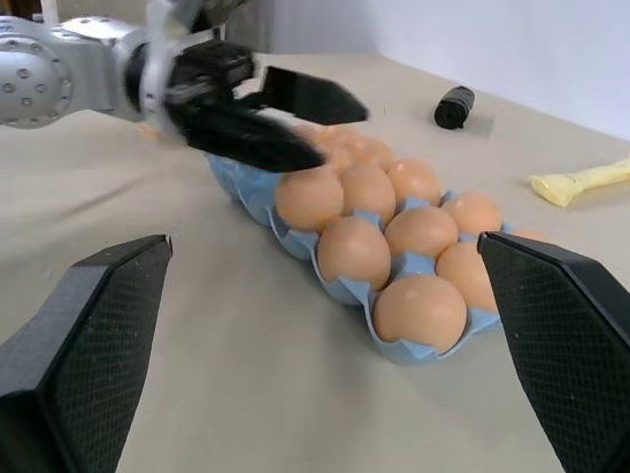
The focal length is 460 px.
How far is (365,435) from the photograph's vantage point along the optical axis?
200mm

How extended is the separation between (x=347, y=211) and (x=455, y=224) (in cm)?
7.0

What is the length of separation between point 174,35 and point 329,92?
0.329 feet

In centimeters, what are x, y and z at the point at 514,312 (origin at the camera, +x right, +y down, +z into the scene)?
(3.9, 1.5, 9.1)

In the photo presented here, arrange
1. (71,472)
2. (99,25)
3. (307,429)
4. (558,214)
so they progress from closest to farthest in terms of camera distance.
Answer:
(71,472), (307,429), (99,25), (558,214)

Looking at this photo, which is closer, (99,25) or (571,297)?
(571,297)

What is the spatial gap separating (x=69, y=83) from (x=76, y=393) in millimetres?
259

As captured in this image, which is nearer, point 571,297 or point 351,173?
point 571,297

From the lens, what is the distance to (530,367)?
84 millimetres

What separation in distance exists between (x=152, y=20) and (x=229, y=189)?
141 mm

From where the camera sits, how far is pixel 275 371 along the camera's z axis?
22.4 centimetres

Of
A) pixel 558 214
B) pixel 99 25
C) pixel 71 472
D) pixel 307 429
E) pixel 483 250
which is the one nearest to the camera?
pixel 71 472

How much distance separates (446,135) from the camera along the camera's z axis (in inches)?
23.12

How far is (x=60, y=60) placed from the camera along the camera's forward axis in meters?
0.26

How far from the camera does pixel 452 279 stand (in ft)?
0.81

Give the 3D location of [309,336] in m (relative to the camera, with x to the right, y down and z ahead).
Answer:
(-0.003, 0.054, 0.248)

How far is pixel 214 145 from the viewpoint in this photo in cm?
25.3

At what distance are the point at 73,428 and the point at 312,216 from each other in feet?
0.73

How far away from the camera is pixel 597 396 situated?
6.7cm

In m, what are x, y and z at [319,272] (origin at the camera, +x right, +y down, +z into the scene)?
(0.002, 0.020, 0.265)

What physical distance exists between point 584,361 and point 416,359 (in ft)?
0.50

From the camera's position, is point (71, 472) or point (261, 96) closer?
point (71, 472)

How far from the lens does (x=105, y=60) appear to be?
0.882 feet
